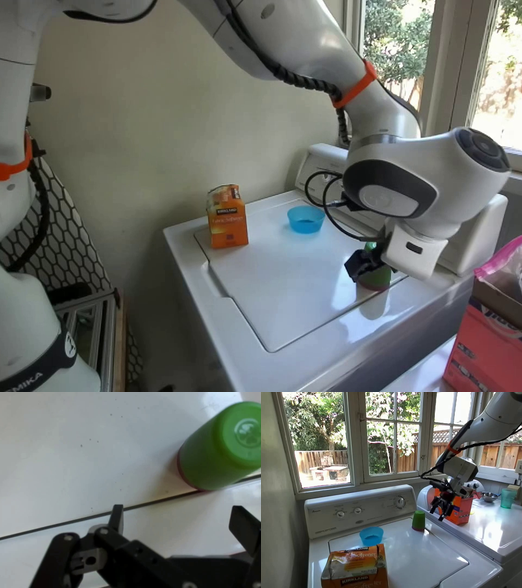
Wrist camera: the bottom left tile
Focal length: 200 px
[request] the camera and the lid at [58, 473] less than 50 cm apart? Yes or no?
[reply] yes
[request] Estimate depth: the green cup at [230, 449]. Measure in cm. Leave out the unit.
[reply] 15.0
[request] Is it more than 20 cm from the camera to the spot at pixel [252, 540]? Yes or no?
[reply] no
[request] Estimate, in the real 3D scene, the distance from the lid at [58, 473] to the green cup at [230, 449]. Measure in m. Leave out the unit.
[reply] 0.202
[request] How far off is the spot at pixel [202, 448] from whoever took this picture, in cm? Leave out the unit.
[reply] 17.5
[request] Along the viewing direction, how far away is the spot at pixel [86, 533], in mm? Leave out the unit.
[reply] 249
